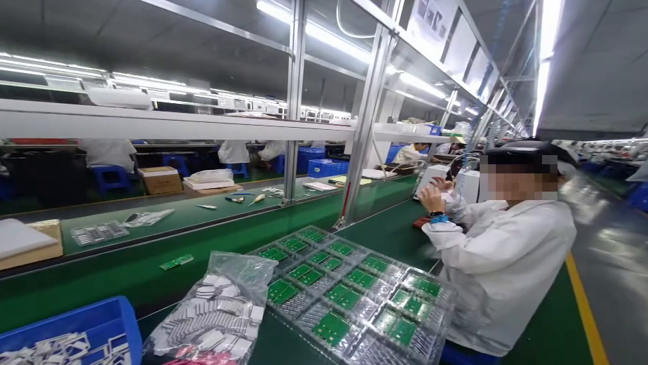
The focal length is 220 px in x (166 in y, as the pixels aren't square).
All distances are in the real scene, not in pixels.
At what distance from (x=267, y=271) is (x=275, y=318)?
0.129 metres

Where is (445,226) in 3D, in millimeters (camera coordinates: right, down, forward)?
(404, 200, 731)

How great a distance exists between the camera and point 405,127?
1.051 m

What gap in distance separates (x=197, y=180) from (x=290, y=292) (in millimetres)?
2178

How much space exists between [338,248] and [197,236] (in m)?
0.490

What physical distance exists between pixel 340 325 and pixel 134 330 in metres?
0.370

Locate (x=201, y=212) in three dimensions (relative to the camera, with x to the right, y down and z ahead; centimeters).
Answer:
(-56.1, 18.1, 96.3)

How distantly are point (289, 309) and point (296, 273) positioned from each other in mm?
125

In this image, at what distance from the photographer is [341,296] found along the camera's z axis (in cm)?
48.8

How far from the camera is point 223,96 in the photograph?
178.35 inches

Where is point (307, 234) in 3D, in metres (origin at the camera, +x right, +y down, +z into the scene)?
(-0.060, 0.252, 0.769)

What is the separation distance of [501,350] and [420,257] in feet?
1.703

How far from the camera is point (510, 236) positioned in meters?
0.613

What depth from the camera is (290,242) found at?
70.9 cm

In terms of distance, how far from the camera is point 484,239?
0.654m

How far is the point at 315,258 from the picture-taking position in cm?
62.4

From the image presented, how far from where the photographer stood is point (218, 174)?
7.519ft

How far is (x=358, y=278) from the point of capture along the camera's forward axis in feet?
1.836
